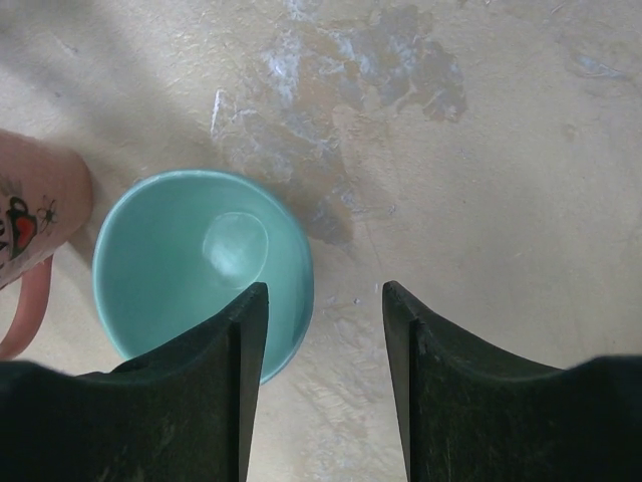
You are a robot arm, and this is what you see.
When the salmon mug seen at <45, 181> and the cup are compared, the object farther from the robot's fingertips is the salmon mug.
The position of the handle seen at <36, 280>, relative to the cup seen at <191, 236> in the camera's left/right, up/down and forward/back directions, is 7 centimeters to the left, 2 centimeters down and 1 centimeter back.
